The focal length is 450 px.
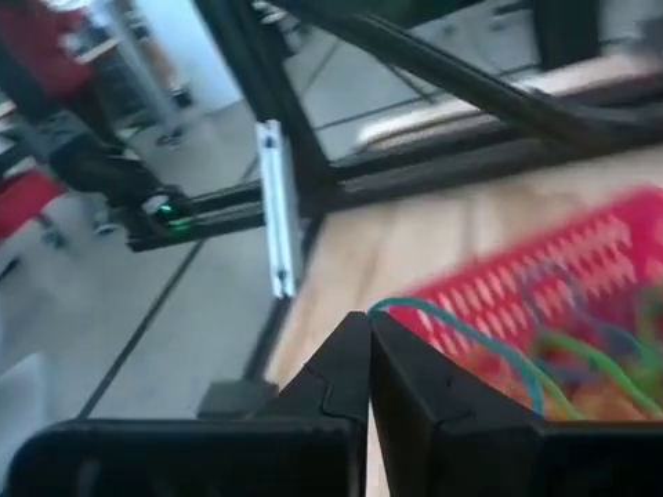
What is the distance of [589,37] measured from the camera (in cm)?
75.5

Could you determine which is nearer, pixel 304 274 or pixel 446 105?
pixel 304 274

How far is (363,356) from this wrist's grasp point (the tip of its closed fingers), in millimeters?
30

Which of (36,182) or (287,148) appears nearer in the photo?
(287,148)

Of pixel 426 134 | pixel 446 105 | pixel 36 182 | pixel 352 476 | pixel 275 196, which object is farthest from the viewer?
pixel 36 182

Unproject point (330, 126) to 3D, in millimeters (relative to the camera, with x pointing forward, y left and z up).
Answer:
(2790, 4, 758)

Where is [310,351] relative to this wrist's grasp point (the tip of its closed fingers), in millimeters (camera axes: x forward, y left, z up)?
(206, 24, -53)

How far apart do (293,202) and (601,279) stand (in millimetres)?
241

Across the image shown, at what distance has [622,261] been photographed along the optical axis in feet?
0.790

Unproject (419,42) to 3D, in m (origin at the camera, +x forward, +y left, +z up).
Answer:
(0.323, -0.063, 0.149)

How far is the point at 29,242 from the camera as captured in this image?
359.2 cm

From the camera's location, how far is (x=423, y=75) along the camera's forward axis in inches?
13.08

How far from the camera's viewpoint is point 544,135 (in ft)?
1.136

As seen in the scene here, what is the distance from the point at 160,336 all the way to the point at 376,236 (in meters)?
1.753

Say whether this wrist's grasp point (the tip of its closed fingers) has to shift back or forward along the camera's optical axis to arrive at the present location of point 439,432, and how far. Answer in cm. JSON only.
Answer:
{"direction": "back", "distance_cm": 5.1}

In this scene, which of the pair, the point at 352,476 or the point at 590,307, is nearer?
the point at 352,476

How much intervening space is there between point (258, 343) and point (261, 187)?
223mm

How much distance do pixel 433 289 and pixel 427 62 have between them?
181 mm

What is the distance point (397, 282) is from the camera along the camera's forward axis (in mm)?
333

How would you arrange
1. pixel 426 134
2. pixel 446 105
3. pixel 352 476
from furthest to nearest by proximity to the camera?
pixel 446 105 > pixel 426 134 > pixel 352 476

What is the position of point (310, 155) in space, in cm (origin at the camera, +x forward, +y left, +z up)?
(40.9, 1.9, 8.5)

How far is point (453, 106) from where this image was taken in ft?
1.608

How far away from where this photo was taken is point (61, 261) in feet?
9.969

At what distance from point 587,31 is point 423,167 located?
557mm

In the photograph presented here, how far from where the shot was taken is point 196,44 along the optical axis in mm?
3613

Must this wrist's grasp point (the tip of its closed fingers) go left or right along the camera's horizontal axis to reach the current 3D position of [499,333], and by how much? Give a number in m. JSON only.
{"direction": "right", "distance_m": 0.084}

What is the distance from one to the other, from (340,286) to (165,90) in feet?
12.877
